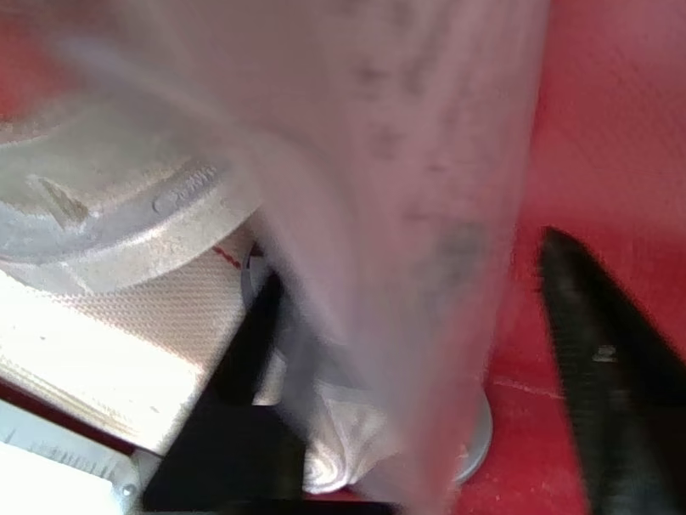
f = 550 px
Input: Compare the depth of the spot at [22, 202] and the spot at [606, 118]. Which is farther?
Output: The farther one is the spot at [606, 118].
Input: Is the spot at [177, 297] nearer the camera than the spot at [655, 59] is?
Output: nope
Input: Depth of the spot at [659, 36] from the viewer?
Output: I'd estimate 0.159 metres.
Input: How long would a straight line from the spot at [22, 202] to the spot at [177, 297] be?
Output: Estimated: 0.093 metres.
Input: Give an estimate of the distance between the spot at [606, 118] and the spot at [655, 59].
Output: Roughly 0.027 metres in a straight line.
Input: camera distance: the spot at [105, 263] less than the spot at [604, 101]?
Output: yep
